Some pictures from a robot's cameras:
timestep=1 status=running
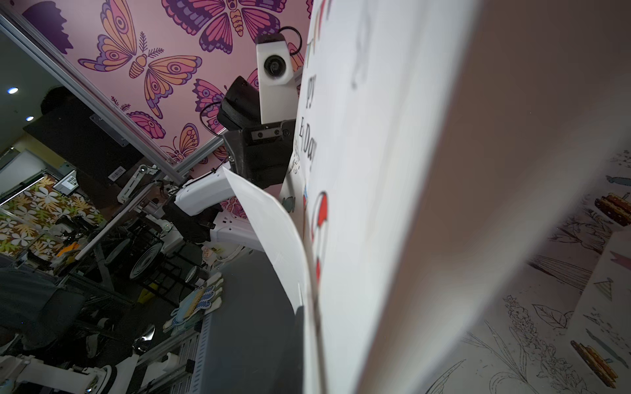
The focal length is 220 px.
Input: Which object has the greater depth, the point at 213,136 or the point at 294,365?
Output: The point at 213,136
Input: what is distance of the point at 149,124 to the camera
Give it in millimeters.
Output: About 651 mm
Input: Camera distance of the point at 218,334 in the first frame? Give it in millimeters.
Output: About 695 mm
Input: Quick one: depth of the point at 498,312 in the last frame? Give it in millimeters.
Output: About 388 mm
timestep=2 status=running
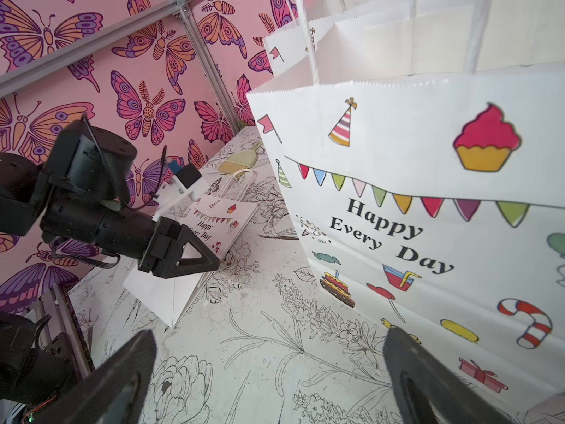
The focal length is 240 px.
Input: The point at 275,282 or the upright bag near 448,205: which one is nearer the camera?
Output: The upright bag near 448,205
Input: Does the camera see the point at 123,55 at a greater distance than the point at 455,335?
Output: Yes
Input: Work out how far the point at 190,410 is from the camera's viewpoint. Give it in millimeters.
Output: About 299 mm
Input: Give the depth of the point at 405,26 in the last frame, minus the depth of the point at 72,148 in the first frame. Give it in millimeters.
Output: -456 mm
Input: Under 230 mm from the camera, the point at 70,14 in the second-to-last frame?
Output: No
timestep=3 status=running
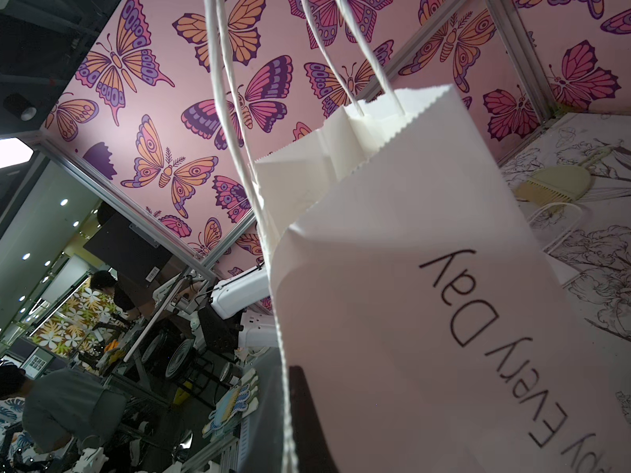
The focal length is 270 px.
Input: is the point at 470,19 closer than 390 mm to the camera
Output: No
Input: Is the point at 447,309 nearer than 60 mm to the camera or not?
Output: No
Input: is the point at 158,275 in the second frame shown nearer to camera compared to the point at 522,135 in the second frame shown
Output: No
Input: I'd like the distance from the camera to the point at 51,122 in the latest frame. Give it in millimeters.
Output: About 614 mm
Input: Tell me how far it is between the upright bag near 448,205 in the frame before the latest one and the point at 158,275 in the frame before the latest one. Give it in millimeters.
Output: About 294 mm
